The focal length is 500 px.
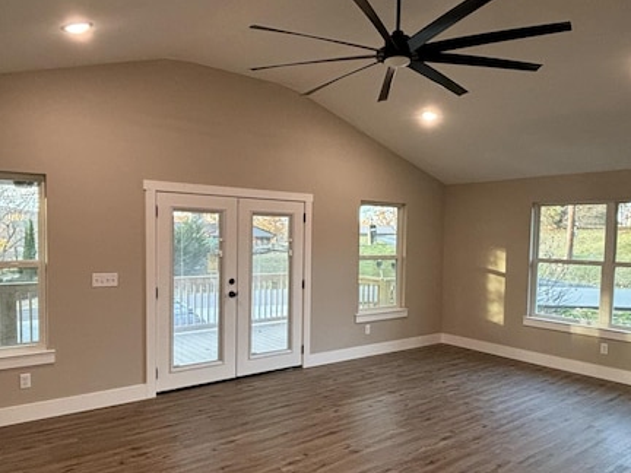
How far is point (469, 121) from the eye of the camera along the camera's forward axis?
536 centimetres

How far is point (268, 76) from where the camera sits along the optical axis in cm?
535

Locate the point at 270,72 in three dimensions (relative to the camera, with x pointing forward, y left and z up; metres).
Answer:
(5.19, 0.45, 1.67)

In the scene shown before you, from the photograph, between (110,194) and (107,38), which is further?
(110,194)

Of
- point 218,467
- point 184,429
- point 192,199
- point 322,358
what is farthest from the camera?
point 322,358

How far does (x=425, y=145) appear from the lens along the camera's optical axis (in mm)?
6250

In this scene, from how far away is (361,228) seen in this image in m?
6.47

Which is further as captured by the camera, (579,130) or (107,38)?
(579,130)

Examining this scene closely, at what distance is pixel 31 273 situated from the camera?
4.20m

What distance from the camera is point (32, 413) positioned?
13.3ft

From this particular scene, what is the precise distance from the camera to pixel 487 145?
5811mm

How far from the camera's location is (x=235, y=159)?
526cm

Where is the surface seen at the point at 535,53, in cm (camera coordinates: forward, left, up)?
(390, -168, 139)

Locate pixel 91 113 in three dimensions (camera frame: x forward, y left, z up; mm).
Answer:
(4384, 1942, 1061)

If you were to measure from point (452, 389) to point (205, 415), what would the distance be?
2.53 metres

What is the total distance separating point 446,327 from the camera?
7.36 m

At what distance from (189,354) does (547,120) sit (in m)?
4.25

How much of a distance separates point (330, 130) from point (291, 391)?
3074mm

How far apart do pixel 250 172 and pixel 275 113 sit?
75 cm

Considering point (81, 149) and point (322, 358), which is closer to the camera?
point (81, 149)

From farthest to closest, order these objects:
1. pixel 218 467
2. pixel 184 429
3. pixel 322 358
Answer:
pixel 322 358
pixel 184 429
pixel 218 467

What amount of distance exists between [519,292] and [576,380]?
1323 mm

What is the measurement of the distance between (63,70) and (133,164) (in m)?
0.92
